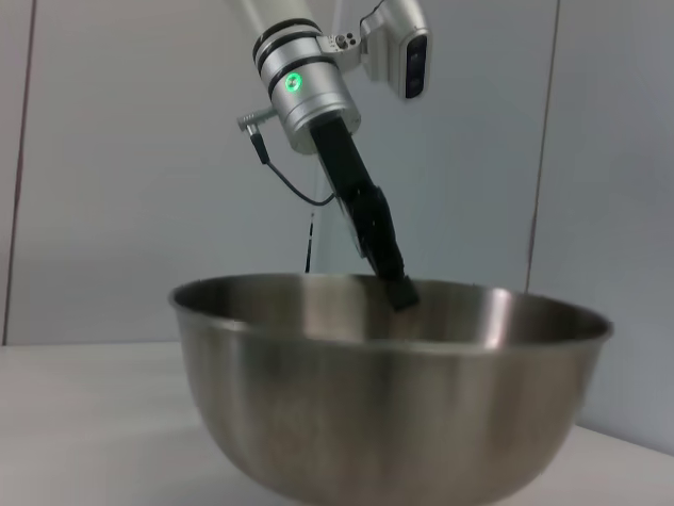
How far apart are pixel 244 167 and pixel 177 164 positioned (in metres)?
0.10

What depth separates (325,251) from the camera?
955 millimetres

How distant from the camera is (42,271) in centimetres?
75.3

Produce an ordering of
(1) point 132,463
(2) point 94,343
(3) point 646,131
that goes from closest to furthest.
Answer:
(1) point 132,463
(3) point 646,131
(2) point 94,343

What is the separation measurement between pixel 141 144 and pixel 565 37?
1.663 feet

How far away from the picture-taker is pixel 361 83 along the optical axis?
0.93 metres

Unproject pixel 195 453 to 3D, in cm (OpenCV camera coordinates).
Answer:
(-10.4, 14.7, 47.7)

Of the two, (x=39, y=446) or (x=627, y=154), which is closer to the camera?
(x=39, y=446)

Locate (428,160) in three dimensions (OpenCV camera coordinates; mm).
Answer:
(117, -119, 826)

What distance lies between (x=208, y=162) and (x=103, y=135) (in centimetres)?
13.4

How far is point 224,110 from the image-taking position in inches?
33.96

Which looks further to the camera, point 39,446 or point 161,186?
point 161,186

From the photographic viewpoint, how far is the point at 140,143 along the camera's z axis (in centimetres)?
80.4

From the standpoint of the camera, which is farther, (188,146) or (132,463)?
(188,146)

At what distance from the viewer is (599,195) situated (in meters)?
0.65

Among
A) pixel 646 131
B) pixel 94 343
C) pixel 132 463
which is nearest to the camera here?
pixel 132 463

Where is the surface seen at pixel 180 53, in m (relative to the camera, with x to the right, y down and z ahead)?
(-0.198, -0.252, 0.824)

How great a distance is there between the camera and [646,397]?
0.59 metres

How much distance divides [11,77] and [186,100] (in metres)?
0.20

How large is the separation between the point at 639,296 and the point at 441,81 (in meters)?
0.36

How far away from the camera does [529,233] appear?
2.319 ft

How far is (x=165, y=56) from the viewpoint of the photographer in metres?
0.81

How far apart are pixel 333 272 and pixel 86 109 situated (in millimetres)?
389
